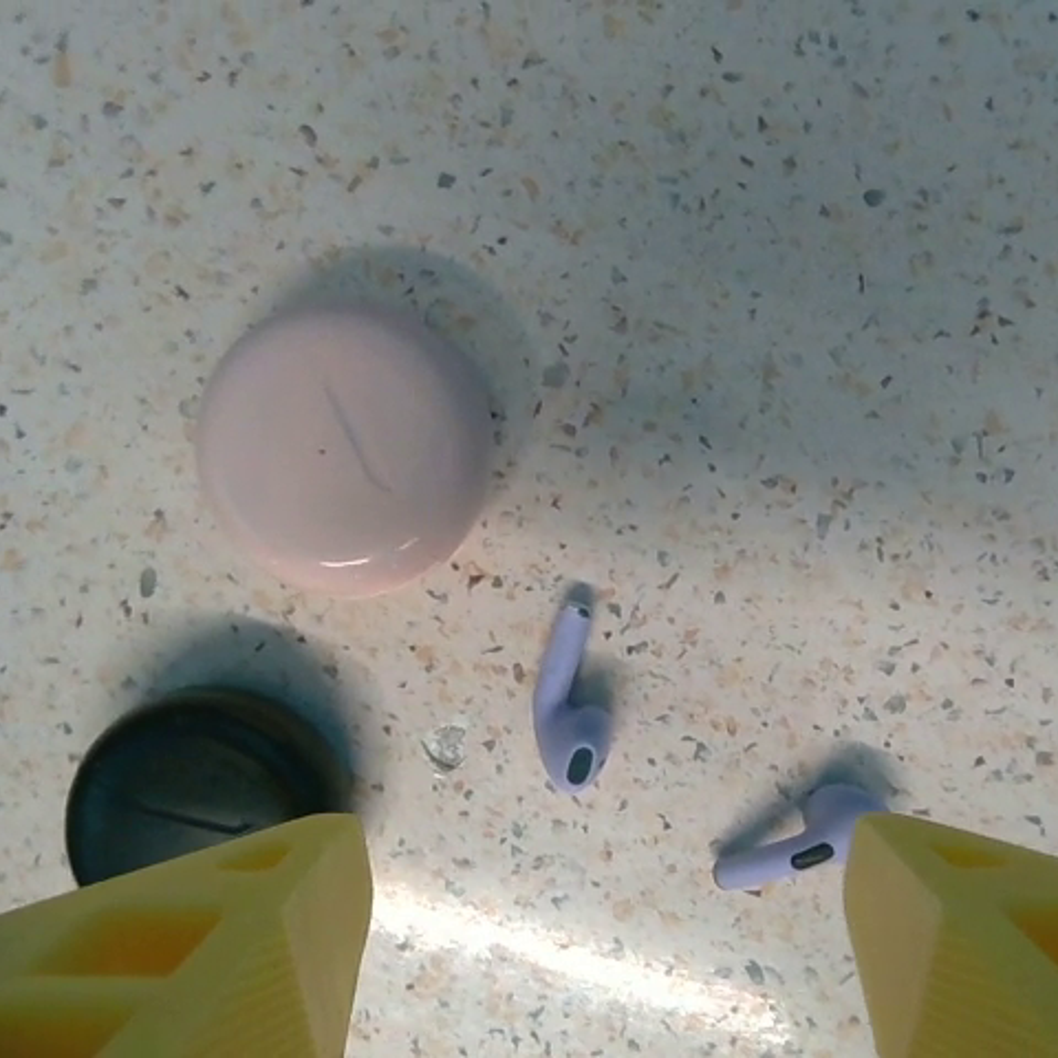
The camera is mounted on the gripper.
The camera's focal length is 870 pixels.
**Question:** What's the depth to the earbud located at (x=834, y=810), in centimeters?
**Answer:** 15.2 centimeters.

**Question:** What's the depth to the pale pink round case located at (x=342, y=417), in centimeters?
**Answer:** 13.7 centimeters.

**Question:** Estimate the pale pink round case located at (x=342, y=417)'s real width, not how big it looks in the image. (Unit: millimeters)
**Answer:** Around 48 millimeters, I'd say.

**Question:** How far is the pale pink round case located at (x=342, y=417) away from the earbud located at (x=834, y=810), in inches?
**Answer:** Around 4.2 inches, point to point.

